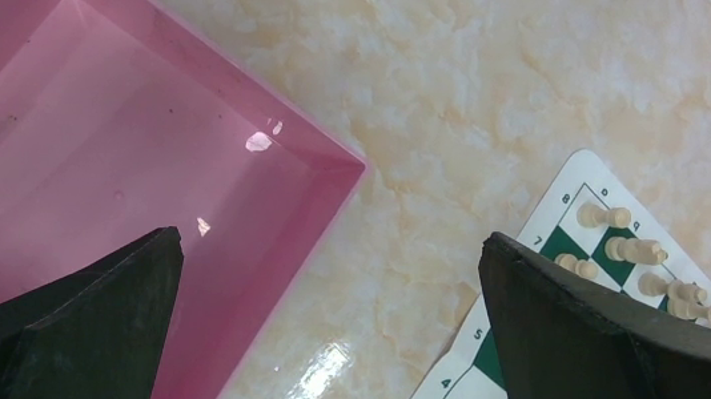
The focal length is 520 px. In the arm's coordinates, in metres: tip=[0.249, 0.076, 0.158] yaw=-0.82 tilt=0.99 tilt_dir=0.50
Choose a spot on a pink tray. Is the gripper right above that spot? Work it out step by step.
Pink tray: at (67, 121)
Spot straight below the gripper: (238, 231)
Gap right in the image ≈ -0.086 m
Gap up in the image ≈ 0.056 m
Image right, in the arm's axes = (cos(yaw), sin(yaw)) = (cos(-0.82), sin(-0.82)) = (0.682, -0.731)
Image up, in the arm's axes = (-sin(yaw), cos(yaw)) = (0.731, 0.682)
Move = gap right × image right + gap up × image up = -0.086 × (0.682, -0.731) + 0.056 × (0.731, 0.682) = (-0.018, 0.101) m
Goal = tip + move = (0.249, 0.076) + (-0.018, 0.101) = (0.231, 0.177) m
Distance to move = √((-0.018)² + 0.101²) = 0.103 m
Lined up (within 0.02 m)? 0.103 ≥ 0.02, so no
